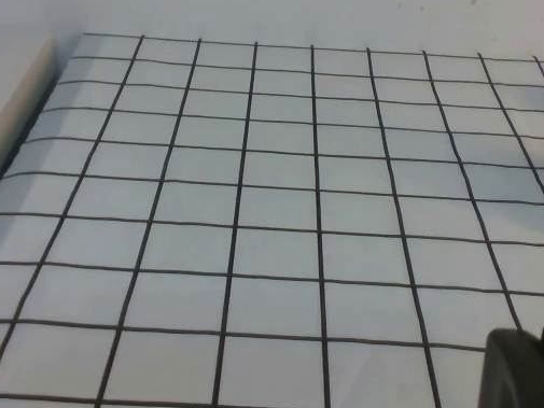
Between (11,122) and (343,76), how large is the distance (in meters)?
0.25

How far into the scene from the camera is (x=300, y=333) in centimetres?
30.8

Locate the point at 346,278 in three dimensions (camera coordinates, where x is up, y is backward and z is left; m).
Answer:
(-0.039, -0.339, -0.039)

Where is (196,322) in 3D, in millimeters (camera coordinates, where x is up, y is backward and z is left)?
(-56, -310, 36)

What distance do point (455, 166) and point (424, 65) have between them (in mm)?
147

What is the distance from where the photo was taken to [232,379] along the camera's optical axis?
0.939ft

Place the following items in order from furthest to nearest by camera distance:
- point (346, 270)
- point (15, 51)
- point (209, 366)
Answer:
point (15, 51) > point (346, 270) > point (209, 366)

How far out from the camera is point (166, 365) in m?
0.29

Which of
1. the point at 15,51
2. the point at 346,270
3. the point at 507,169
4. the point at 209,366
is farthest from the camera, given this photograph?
the point at 15,51

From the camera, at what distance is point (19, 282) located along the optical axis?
0.33 meters

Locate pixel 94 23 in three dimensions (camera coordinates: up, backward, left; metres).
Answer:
(0.150, -0.551, 0.147)

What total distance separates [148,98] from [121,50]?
83mm

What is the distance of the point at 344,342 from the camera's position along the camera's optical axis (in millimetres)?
305

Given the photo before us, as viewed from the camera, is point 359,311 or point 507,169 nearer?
point 359,311

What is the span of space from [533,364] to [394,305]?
231 mm

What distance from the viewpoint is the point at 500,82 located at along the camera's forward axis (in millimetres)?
521

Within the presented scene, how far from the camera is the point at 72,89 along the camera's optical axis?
1.575 feet

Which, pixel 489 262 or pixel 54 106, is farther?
pixel 54 106

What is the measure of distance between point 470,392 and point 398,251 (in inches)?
3.64

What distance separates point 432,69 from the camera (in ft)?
1.75

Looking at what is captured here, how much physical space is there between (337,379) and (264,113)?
23.2 centimetres

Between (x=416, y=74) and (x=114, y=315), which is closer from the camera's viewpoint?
(x=114, y=315)

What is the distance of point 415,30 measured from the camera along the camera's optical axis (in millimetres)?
548
